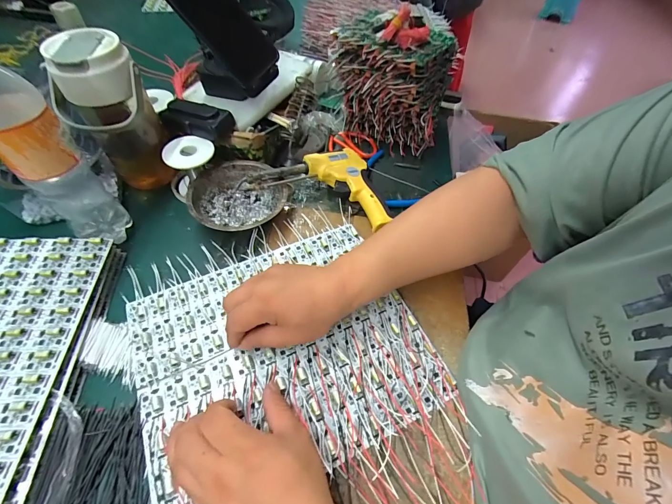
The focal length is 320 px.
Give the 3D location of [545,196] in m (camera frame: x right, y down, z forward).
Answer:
(0.186, -0.049, 0.283)

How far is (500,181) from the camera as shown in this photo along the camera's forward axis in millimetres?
311

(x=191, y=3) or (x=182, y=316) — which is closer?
(x=182, y=316)

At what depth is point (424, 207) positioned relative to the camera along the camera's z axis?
13.48 inches

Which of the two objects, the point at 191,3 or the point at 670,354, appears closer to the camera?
the point at 670,354

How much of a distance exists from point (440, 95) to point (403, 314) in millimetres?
356

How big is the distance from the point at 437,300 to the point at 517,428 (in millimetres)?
163

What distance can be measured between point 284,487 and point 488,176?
0.32m

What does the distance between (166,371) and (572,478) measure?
1.119ft

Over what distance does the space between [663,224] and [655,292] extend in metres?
0.04

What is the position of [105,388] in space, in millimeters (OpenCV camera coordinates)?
(-228, 135, 317)

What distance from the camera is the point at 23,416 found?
0.27m

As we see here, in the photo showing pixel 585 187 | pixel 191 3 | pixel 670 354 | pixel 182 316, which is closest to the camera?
pixel 670 354

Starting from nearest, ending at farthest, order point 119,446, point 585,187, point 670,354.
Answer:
point 670,354, point 585,187, point 119,446

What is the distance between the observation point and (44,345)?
0.31 metres

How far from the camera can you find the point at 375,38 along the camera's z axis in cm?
44.6

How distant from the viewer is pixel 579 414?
0.23 meters

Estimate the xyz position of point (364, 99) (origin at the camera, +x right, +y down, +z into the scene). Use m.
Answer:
(0.044, -0.235, 0.492)

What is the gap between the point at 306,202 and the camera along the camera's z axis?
0.47 metres

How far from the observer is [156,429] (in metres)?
0.30

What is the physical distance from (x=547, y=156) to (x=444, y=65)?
0.890 ft

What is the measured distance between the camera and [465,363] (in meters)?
0.32
